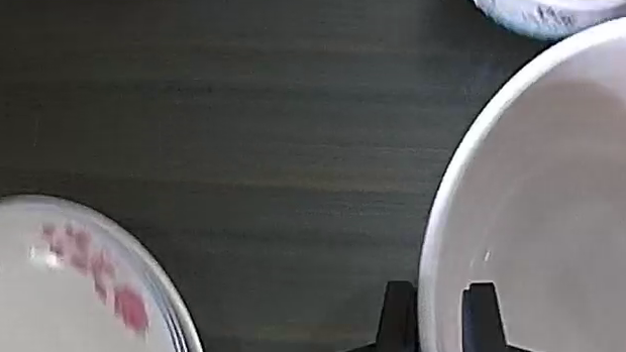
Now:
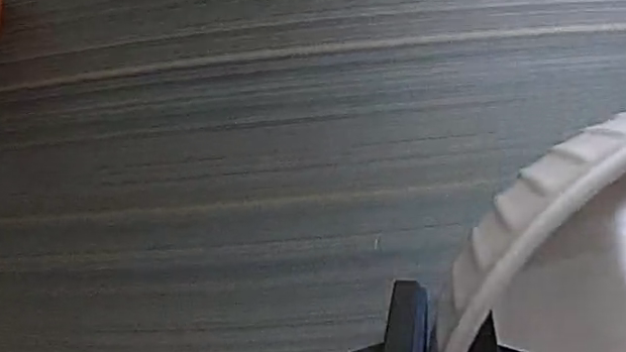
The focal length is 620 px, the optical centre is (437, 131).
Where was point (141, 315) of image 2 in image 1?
[245, 129]
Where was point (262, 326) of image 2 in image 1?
[354, 148]
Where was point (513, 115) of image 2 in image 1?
hidden
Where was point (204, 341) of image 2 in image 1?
[300, 155]
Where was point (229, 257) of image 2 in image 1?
[333, 90]
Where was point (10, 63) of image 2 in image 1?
out of view
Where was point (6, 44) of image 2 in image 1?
out of view
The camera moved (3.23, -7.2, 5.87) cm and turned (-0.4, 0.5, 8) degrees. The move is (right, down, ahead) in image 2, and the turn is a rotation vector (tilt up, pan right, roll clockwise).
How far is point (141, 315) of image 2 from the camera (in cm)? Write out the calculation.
Same point in image 1: (245, 129)
Lens distortion: too large to triangulate
Depth by eye ≈ 24.8 cm
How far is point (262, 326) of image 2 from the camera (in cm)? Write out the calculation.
Same point in image 1: (354, 148)
Lens distortion: too large to triangulate
Depth by eye ≈ 25.1 cm
